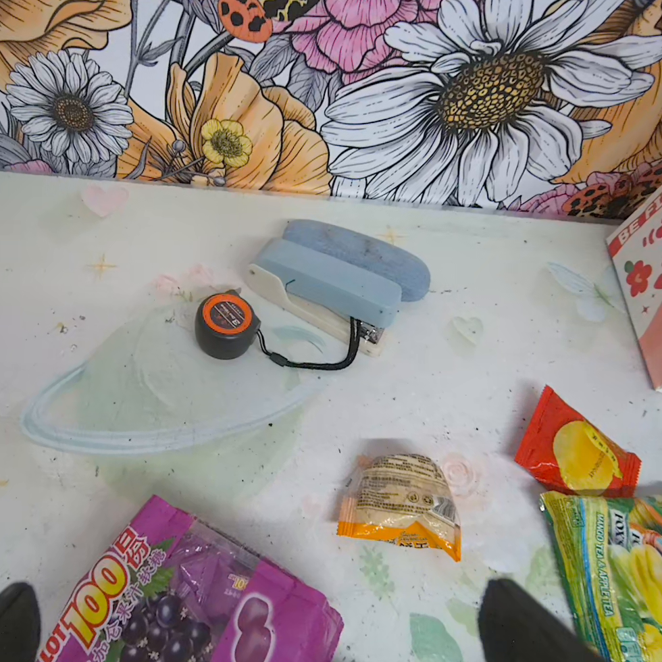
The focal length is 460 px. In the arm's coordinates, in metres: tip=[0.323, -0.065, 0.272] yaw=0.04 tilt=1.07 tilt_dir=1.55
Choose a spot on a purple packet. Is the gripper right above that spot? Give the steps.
Purple packet: pixel (192, 648)
Going straight down, the gripper lands at: (222, 659)
Error right in the picture ≈ -0.016 m
Error up in the picture ≈ 0.006 m
Picture right, in the arm's axes = (cos(yaw), sin(yaw)) = (cos(0.04), sin(0.04)) = (0.999, 0.040)
Picture up, in the arm's axes = (-sin(yaw), cos(yaw)) = (-0.040, 0.999)
Move = error right × picture right + error up × picture up = -0.016 × (0.999, 0.040) + 0.006 × (-0.040, 0.999) = (-0.016, 0.005) m
New position = tip + move = (0.323, -0.065) + (-0.016, 0.005) = (0.307, -0.060) m
Length of the move = √((-0.016)² + 0.005²) = 0.017 m
Lined up (within 0.02 m)? 0.017 < 0.02, so yes
